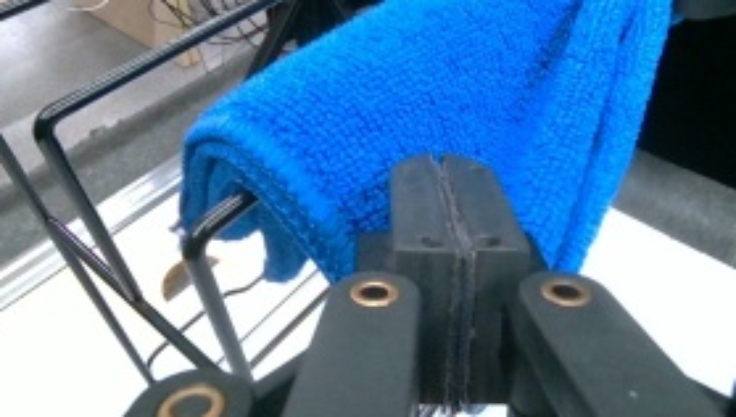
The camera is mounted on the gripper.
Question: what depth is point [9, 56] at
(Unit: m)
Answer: 1.633 metres

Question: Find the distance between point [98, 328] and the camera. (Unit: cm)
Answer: 40.1 centimetres

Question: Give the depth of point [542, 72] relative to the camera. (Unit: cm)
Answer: 14.3 centimetres

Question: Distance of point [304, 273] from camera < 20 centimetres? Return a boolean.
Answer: false

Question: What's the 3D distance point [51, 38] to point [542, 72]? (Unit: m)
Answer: 1.916 metres

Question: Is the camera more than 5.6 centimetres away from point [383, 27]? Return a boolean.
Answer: true

